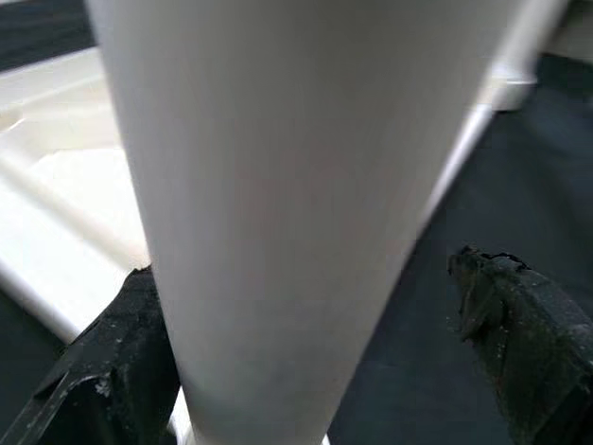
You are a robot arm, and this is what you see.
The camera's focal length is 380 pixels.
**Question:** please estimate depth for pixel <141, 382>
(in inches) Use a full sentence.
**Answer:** In this image, the depth of pixel <141, 382> is roughly 2.5 in.

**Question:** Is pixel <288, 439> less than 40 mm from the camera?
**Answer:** no

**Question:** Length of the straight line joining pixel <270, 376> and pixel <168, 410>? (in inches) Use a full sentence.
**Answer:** The actual distance between pixel <270, 376> and pixel <168, 410> is close to 1.1 in.

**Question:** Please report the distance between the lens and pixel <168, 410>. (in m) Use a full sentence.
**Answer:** Relative to the camera, pixel <168, 410> sits at a depth of 0.074 m.

